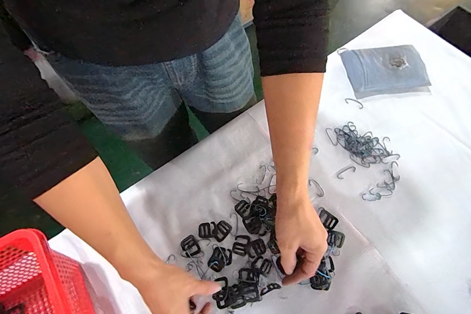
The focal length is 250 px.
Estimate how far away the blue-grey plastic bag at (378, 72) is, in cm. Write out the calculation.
Endpoints: (347, 74), (425, 66)
True size ≈ 17.5 cm
Apparent size = √((425 - 347)² + (74 - 66)²) = 78 px
Distance = focal length · true size / apparent size = 250 · 17.5 / 78 = 56.1 cm
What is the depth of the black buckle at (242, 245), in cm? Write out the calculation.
Endpoints: (241, 234), (241, 256)
True size ≈ 3.6 cm
Apparent size = 256 - 234 = 22 px
Distance = focal length · true size / apparent size = 250 · 3.6 / 22 = 40.9 cm
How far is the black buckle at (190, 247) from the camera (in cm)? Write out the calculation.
Endpoints: (186, 237), (194, 256)
True size ≈ 3.5 cm
Apparent size = √((194 - 186)² + (256 - 237)²) = 21 px
Distance = focal length · true size / apparent size = 250 · 3.5 / 21 = 41.7 cm
